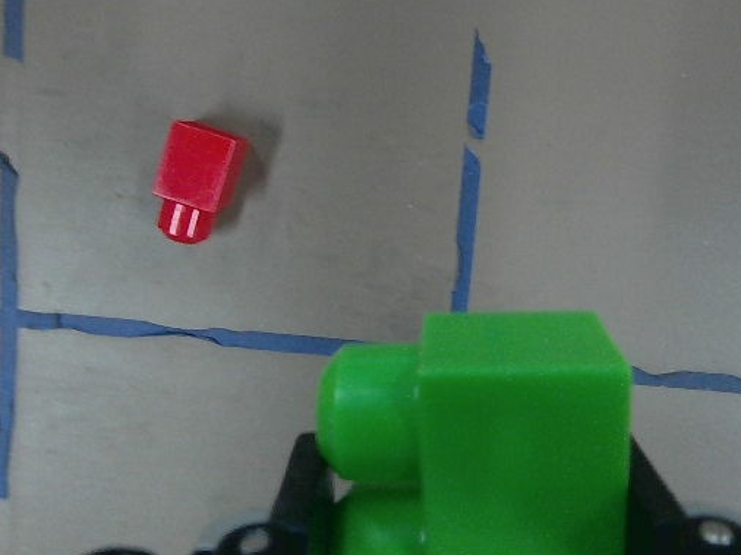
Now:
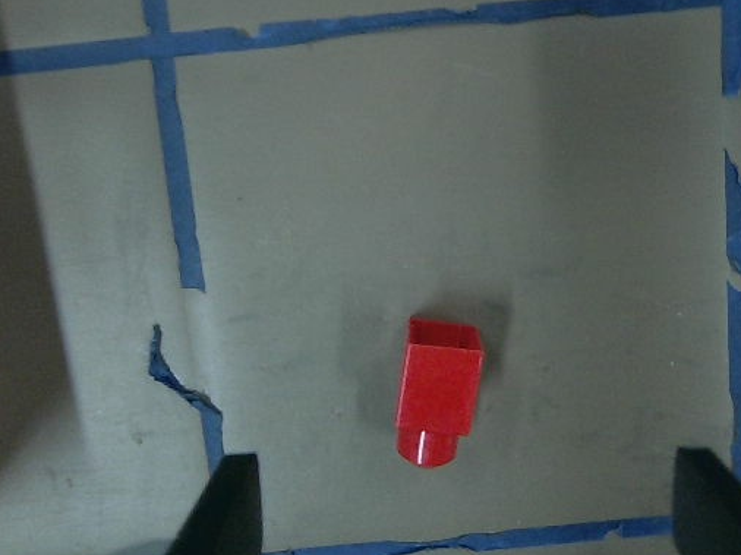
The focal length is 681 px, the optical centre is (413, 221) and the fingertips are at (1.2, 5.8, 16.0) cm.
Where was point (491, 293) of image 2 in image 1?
[266, 114]
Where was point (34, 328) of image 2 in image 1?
out of view
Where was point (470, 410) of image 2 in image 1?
[222, 193]
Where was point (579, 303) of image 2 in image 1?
[338, 138]
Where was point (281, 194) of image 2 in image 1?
out of view
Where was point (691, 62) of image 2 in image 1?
out of view
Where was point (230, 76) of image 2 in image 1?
out of view
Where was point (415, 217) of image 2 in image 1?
[211, 34]
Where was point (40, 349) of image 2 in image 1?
out of view
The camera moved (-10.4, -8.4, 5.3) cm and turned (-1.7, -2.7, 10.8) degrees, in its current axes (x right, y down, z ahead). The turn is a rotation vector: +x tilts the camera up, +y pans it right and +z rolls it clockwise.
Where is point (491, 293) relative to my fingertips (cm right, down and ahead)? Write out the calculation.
Same point in image 1: (266, 114)
Lens distortion: small
Corrected for the turn = (266, 114) rotated by (1.7, 2.7, -10.8) degrees = (279, 121)
Shift in x = 279 - 491 = -212 px
Pixels from centre = 279 - 413 = -134 px
Depth = (focal length * move right - pixels from centre * move ahead) / shift = (681 * (-10.4) - (-134) * 5.3) / (-212) = (-7082.4 - (-710.2)) / (-212) = -6372.2 / (-212) = 30.1 cm
Right of the camera = (x - centre x) * depth / focal length = (491 - 413) * 30.1 / 681 = 3.4 cm
Down from the camera = (y - centre y) * depth / focal length = (293 - 221) * 30.1 / 681 = 3.2 cm
Offset = (right, down, depth) - fingertips = (3.4, 3.2, 30.1) - (1.2, 5.8, 16.0) = (2.2, -2.6, 14.1) cm
Between the fingers? no
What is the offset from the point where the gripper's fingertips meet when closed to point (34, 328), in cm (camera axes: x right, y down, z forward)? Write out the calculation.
Same point in image 1: out of view, so can't triangulate
Depth by eye: about 29.9 cm
Right of the camera = (x - centre x) * depth / focal length = (34 - 413) * 29.9 / 681 = -16.6 cm
Down from the camera = (y - centre y) * depth / focal length = (328 - 221) * 29.9 / 681 = 4.7 cm
Offset = (right, down, depth) - fingertips = (-16.6, 4.7, 29.9) - (1.2, 5.8, 16.0) = (-17.8, -1.1, 13.9) cm
Between the fingers? no
